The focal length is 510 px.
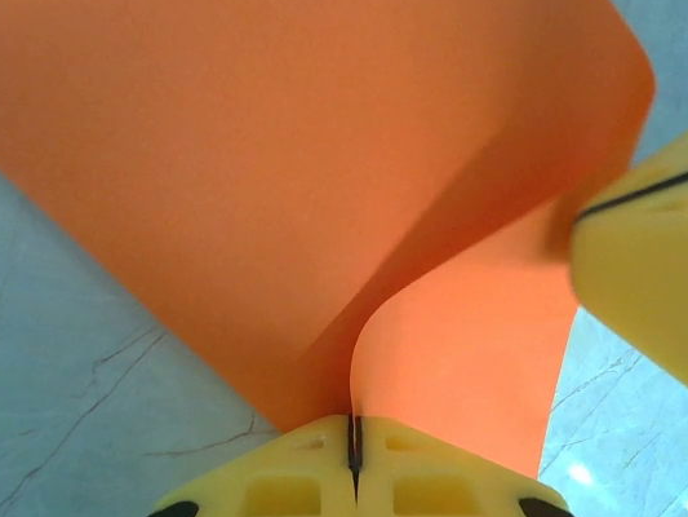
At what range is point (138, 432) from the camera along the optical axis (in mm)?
75

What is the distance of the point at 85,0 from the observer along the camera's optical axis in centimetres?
5.9

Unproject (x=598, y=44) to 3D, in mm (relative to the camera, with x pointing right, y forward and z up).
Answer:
(51, 100, 43)

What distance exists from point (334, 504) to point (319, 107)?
54 mm

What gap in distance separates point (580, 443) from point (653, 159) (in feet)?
0.269

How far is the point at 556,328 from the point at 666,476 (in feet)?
0.314

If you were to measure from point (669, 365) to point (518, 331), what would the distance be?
38 mm

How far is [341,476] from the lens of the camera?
6.9cm

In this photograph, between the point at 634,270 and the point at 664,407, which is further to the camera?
the point at 664,407

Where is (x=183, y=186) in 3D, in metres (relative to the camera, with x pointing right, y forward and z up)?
(-0.022, 0.069, 0.010)

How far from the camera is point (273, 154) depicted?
0.074 meters

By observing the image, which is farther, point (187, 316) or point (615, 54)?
point (615, 54)

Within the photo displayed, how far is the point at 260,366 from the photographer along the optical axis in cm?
8.1

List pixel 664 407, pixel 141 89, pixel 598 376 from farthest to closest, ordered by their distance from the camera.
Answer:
pixel 664 407 → pixel 598 376 → pixel 141 89

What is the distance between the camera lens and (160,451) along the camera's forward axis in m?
0.078

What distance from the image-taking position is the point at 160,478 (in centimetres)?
7.9

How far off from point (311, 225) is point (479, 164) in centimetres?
3.5

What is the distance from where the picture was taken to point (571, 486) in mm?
138

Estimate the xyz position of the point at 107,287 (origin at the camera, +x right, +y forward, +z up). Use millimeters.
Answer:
(-32, 68, -4)

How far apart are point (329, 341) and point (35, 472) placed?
0.046 metres

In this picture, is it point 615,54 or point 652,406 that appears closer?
point 615,54

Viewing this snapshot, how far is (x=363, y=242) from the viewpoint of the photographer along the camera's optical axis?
0.278 ft

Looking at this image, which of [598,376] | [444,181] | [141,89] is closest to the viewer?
[141,89]
